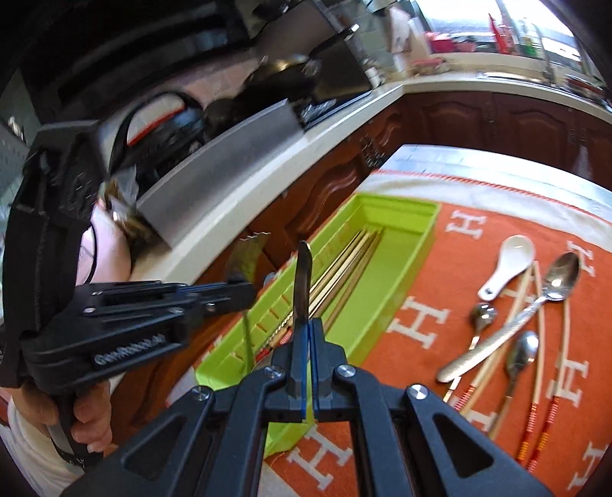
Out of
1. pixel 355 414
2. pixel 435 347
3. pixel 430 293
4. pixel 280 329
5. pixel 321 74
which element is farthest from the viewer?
pixel 321 74

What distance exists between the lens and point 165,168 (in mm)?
376

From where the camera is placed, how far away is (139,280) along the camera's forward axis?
0.993ft

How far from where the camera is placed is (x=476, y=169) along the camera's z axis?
30.2 centimetres

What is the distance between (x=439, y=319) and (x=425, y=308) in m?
0.018

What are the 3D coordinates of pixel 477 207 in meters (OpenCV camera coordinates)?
(0.229, -0.076, 0.249)

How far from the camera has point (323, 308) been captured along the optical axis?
0.247m

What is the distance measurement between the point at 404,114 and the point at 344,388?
0.930 m

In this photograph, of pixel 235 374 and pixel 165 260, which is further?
pixel 165 260

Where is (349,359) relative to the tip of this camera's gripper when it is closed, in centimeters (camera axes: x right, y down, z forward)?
(3.1, 3.4, 3.3)

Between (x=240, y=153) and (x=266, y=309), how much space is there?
0.888 feet

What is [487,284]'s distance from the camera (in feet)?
0.515

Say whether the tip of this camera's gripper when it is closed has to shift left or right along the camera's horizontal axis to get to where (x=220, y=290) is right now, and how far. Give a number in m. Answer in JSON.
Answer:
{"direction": "left", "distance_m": 0.061}

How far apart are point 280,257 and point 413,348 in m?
0.294

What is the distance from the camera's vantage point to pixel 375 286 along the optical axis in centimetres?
24.2

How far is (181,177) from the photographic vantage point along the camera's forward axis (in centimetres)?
29.4

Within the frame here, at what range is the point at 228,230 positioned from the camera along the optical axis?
0.314m

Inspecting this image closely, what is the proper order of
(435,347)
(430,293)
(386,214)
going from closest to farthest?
(435,347), (430,293), (386,214)

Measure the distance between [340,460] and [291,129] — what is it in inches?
20.29

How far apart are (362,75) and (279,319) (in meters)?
0.855

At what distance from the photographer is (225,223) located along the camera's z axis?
1.011 feet

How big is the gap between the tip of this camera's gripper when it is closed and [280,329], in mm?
128

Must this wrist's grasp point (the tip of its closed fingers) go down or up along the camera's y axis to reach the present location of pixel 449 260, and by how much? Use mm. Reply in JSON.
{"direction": "up", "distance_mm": 40}

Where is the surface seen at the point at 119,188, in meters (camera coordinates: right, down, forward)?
(-0.351, -0.141, 0.318)

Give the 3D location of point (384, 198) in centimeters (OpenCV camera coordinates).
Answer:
(9.7, -8.2, 27.2)

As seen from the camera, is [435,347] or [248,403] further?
[435,347]

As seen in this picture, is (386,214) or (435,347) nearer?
(435,347)
